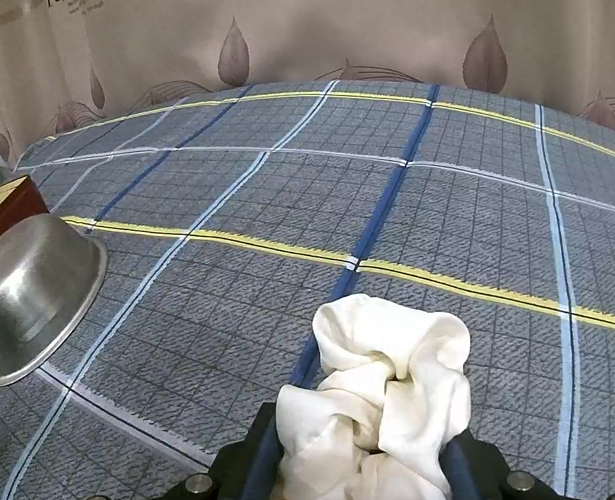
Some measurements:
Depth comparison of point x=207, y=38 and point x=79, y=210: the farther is point x=207, y=38.
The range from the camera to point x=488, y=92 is thirty-two centimetres.
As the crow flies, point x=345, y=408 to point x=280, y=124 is twenty-eight centimetres.
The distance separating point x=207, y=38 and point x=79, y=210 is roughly twenty-six centimetres.
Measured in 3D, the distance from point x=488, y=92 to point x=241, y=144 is twenty-five centimetres.
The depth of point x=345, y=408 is nine centimetres.
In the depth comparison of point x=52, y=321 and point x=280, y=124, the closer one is point x=52, y=321.
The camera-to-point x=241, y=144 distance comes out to thirty centimetres.
